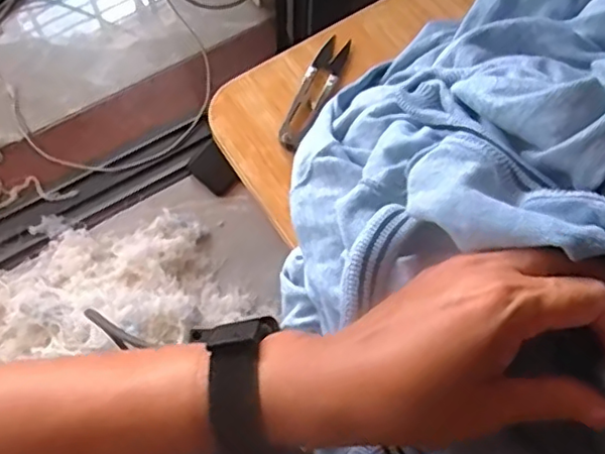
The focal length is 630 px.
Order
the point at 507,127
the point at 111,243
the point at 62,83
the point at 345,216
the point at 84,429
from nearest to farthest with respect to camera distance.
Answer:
the point at 84,429, the point at 507,127, the point at 345,216, the point at 111,243, the point at 62,83

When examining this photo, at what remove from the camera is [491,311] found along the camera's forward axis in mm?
246

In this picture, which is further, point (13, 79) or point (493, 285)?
point (13, 79)

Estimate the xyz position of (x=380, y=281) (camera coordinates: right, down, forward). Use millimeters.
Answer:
(39, 28, 315)

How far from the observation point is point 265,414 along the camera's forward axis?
0.26m

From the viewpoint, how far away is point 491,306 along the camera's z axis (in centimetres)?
24.7

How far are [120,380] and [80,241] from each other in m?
0.69

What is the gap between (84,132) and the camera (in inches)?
39.47

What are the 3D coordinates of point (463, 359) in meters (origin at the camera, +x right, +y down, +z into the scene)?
(0.064, 0.052, 0.248)

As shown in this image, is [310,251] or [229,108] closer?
[310,251]

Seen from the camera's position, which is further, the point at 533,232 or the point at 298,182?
the point at 298,182

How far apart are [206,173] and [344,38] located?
540mm

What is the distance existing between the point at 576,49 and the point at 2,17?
1.03 meters

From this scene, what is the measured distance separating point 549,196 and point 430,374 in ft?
0.31

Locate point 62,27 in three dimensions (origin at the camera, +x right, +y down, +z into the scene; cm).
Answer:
(-46.1, -38.2, 120.5)

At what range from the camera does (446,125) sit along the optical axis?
31.7cm

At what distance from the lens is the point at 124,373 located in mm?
265

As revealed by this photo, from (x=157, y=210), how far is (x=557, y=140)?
759 mm

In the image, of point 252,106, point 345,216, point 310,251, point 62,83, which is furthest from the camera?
point 62,83

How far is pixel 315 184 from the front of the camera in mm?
394

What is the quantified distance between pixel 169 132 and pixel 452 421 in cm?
81.6

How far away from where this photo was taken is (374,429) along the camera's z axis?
253 mm

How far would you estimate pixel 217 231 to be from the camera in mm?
949
